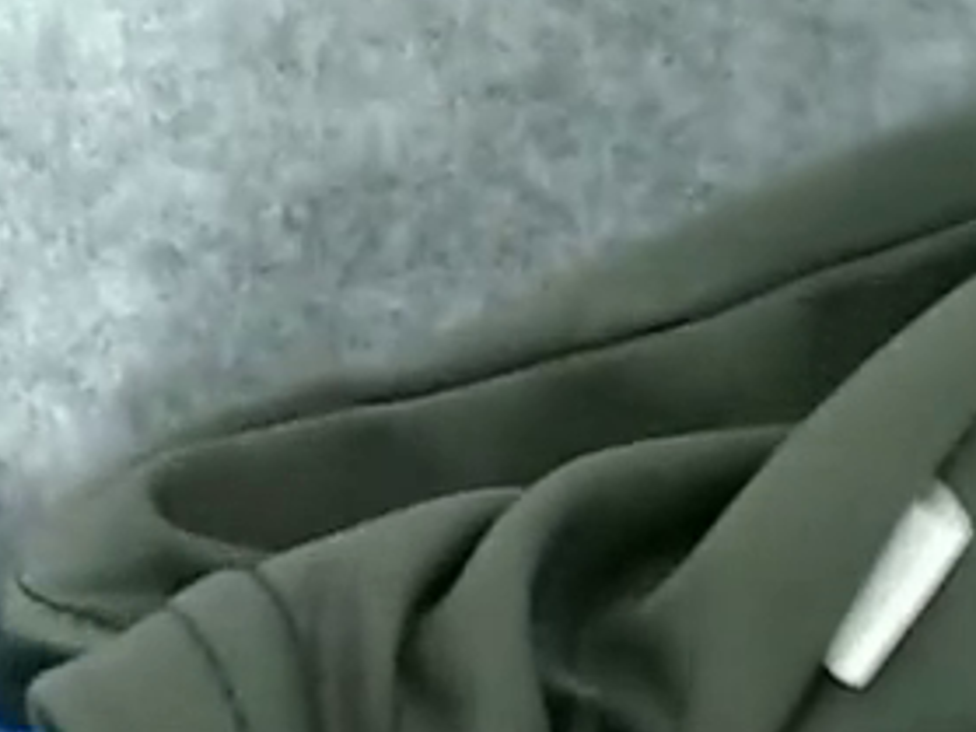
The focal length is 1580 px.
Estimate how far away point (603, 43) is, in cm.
15.6
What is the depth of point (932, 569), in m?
0.131
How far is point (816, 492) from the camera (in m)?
0.130
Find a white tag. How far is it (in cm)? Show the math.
Location: (932, 537)
Edges: (836, 680), (956, 499)
Size in pixels = √((956 − 836)² + (680 − 499)²) = 217 px
Real size ≈ 1.8 cm
Depth = focal length × real size / size in pixels = 1580 × 1.8 / 217 = 13.1 cm
